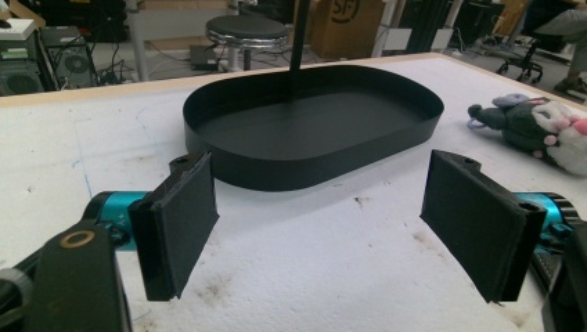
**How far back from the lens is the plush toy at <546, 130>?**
About 30.9 cm from the camera.

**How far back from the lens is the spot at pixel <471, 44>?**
About 339.4 cm from the camera.

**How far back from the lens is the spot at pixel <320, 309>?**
About 16.2 cm from the camera.

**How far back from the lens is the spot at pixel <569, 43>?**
About 278.2 cm from the camera.

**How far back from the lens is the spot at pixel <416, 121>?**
About 36.3 cm from the camera.

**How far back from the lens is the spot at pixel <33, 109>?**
About 28.2 cm from the camera.

